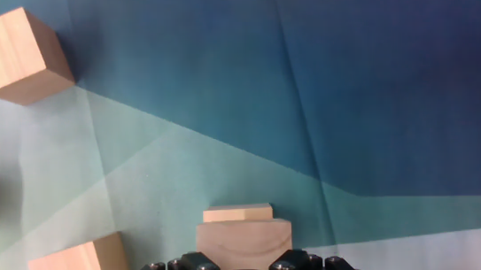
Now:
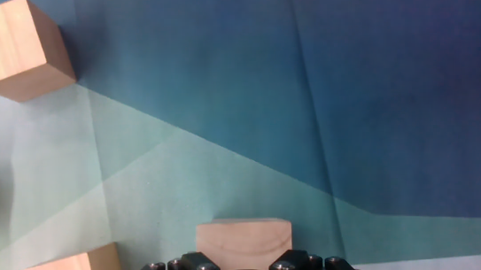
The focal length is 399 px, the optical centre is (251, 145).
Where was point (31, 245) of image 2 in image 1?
[42, 238]
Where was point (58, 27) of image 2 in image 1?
[56, 33]
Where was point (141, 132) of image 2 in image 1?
[138, 128]
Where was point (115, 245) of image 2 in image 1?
[119, 234]
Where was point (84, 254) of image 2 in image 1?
[90, 243]
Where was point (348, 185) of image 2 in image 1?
[334, 170]
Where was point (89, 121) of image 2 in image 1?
[89, 120]
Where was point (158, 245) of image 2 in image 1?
[159, 232]
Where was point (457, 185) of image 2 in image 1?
[438, 166]
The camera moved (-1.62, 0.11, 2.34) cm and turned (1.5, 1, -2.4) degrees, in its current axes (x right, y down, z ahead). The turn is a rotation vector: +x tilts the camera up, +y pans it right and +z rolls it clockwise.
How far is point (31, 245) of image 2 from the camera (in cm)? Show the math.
Same point in image 1: (42, 238)
Lens distortion: small
With the camera's turn undone = (42, 238) rotated by (-1.5, -1, 2.4) degrees = (28, 241)
Parallax in y = 241 − 245 = -4 px, too small to triangulate
Estimated depth ≈ 36.4 cm
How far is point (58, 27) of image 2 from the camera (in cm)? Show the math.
Same point in image 1: (56, 33)
Lens distortion: small
With the camera's turn undone = (56, 33) rotated by (-1.5, -1, 2.4) degrees = (53, 35)
Parallax in y = 35 − 27 = 8 px, too small to triangulate
Estimated depth ≈ 38.7 cm
